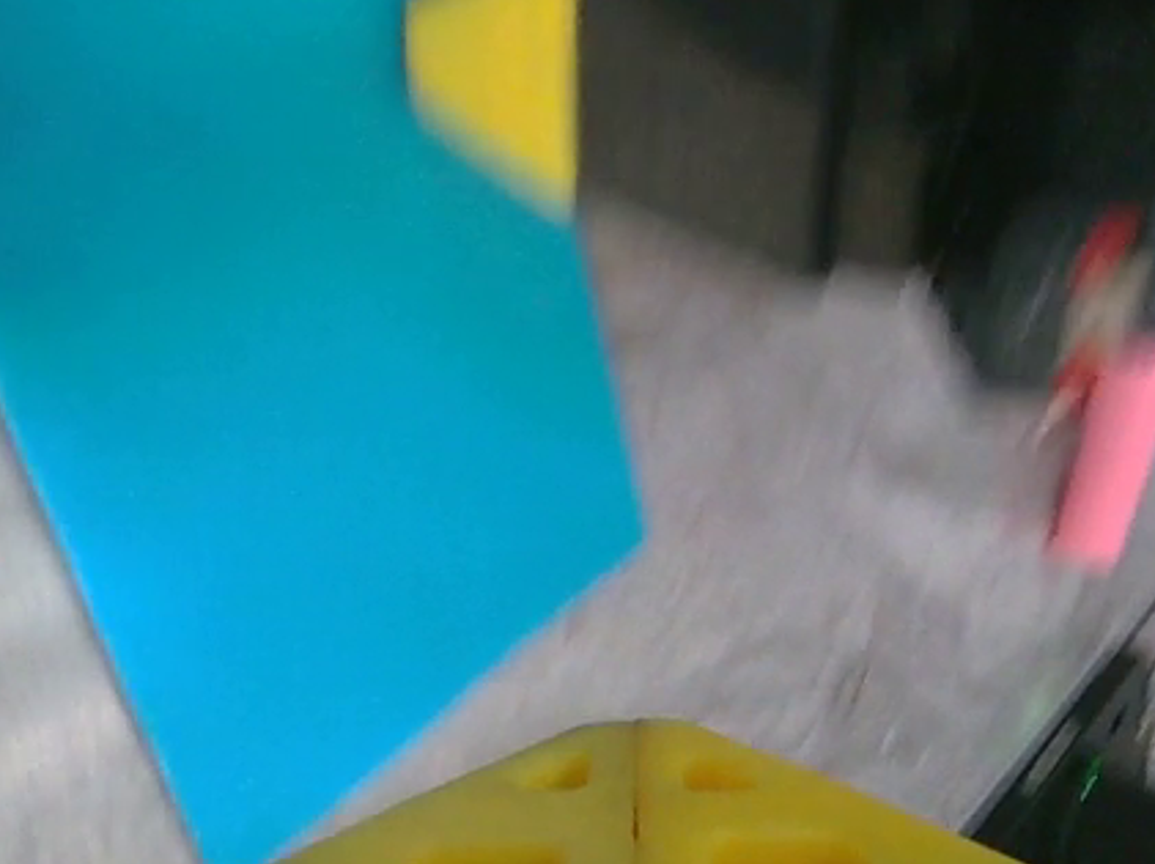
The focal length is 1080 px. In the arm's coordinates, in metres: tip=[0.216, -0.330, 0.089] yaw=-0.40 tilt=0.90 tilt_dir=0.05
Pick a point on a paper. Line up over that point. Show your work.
Paper: pixel (245, 242)
Going straight down, the gripper lands at: (188, 600)
Gap right in the image ≈ 0.010 m
Gap up in the image ≈ 0.049 m
Image right, in the arm's axes = (cos(yaw), sin(yaw)) = (cos(-0.40), sin(-0.40)) = (0.921, -0.389)
Image up, in the arm's axes = (-sin(yaw), cos(yaw)) = (0.389, 0.921)
Move = gap right × image right + gap up × image up = 0.010 × (0.921, -0.389) + 0.049 × (0.389, 0.921) = (0.028, 0.041) m
Target = tip + move = (0.216, -0.330) + (0.028, 0.041) = (0.244, -0.289) m
Length of the move = √(0.028² + 0.041²) = 0.050 m
Lined up to begin with (within 0.02 m)? 0.050 ≥ 0.02, so no
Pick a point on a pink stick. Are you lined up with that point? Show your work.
Pink stick: pixel (1120, 429)
Going straight down, the gripper lands at: (188, 600)
Gap right in the image ≈ 0.326 m
Gap up in the image ≈ -0.010 m (measured parallel to the ground, though from here the point appears above the landing spot)
Image right, in the arm's axes = (cos(yaw), sin(yaw)) = (cos(-0.40), sin(-0.40)) = (0.921, -0.389)
Image up, in the arm's axes = (-sin(yaw), cos(yaw)) = (0.389, 0.921)
Move = gap right × image right + gap up × image up = 0.326 × (0.921, -0.389) + (-0.010) × (0.389, 0.921) = (0.296, -0.136) m
Target = tip + move = (0.216, -0.330) + (0.296, -0.136) = (0.512, -0.466) m
Length of the move = √(0.296² + (-0.136)²) = 0.326 m
Lined up (within 0.02 m)? 0.326 ≥ 0.02, so no
